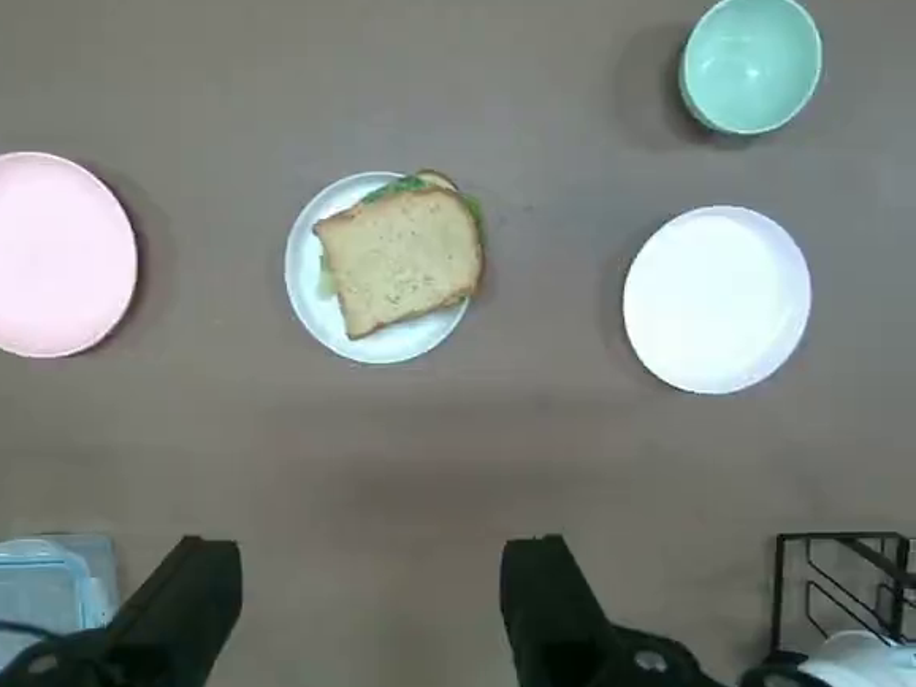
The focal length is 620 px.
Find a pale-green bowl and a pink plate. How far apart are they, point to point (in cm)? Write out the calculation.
Pale-green bowl: pixel (751, 61), depth ≈ 57.2 cm
Pink plate: pixel (35, 254), depth ≈ 61.5 cm
Gap across the image ≈ 72.3 cm
Depth gap = 61.5 - 57.2 = 4.3 cm
Total distance = sqrt(gap across the image^2 + depth gap^2) = sqrt(72.3^2 + 4.3^2) = 72.4 cm
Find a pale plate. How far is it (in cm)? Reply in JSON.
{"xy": [718, 299], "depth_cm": 61.2}
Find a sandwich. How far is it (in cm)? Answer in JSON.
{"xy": [396, 260], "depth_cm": 54.1}
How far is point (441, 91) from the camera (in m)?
0.595
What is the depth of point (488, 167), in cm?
60.3
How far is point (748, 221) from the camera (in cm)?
59.3
